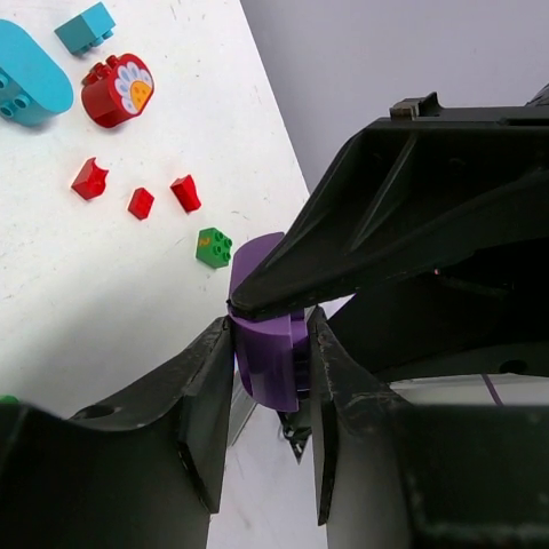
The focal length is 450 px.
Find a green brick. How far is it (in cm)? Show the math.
Location: (214, 245)
Edge pixels: (211, 266), (217, 230)
Size in pixels = √((217 − 211)² + (266 − 230)²) = 36 px
Actual size ≈ 3.8 cm
Depth = focal length × actual size ÷ size in pixels = 450 × 3.8 ÷ 36 = 47.5 cm
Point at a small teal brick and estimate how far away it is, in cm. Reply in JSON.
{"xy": [82, 33], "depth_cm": 34.7}
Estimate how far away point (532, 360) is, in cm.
14.3
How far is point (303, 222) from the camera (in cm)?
14.8
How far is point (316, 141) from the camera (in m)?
0.761
